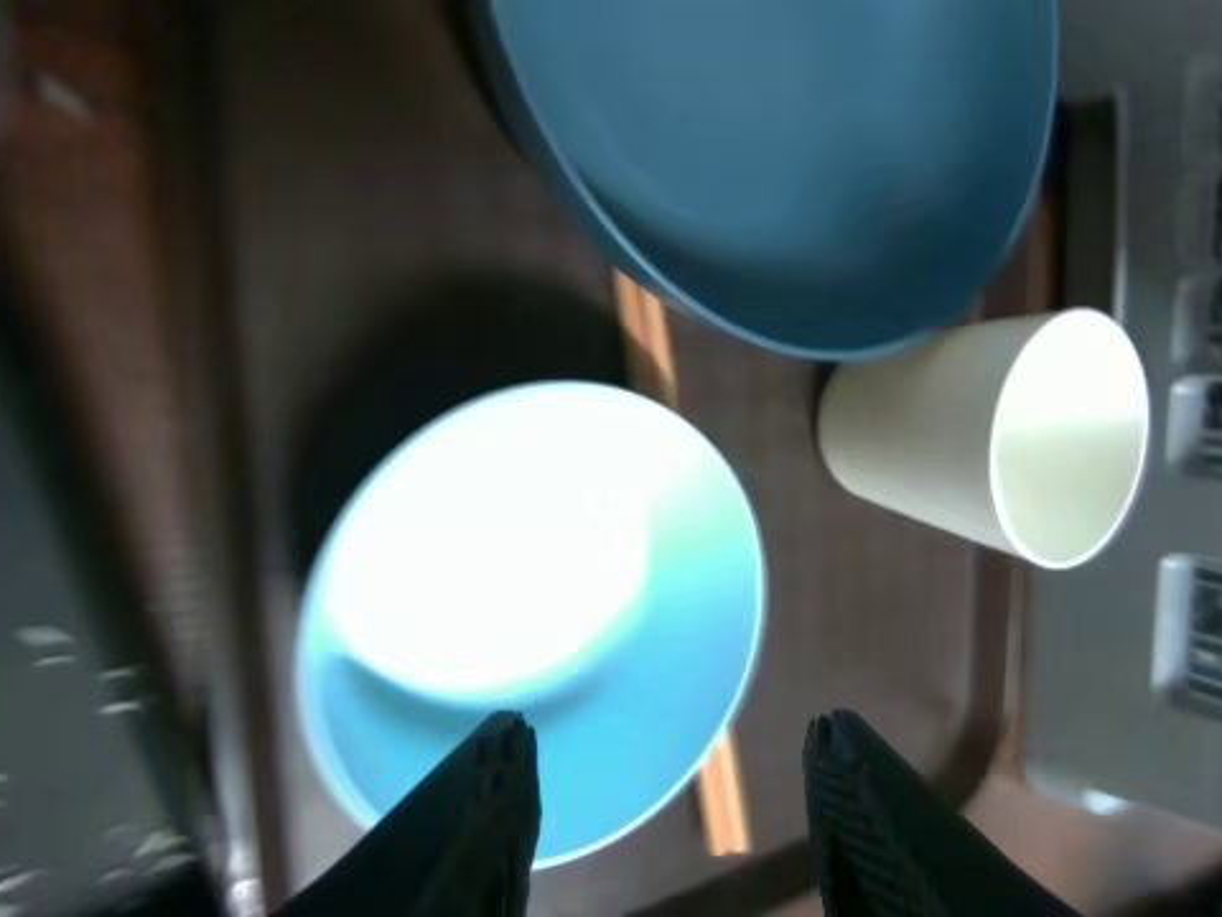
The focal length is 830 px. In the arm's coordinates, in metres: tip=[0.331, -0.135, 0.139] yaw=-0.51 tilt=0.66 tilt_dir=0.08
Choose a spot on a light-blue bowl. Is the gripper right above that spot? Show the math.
Light-blue bowl: pixel (530, 612)
Where the gripper would land: (369, 543)
Offset right in the image ~ 0.046 m
Offset up in the image ~ -0.026 m
Image right, in the arm's axes = (cos(yaw), sin(yaw)) = (cos(-0.51), sin(-0.51)) = (0.873, -0.488)
Image up, in the arm's axes = (-sin(yaw), cos(yaw)) = (0.488, 0.873)
Move = offset right * image right + offset up * image up = 0.046 * (0.873, -0.488) + (-0.026) * (0.488, 0.873) = (0.027, -0.045) m
Goal = tip + move = (0.331, -0.135) + (0.027, -0.045) = (0.358, -0.180) m
Distance to move = sqrt(0.027**2 + (-0.045)**2) = 0.052 m
Lined up (within 0.02 m)? 0.052 >= 0.02, so no
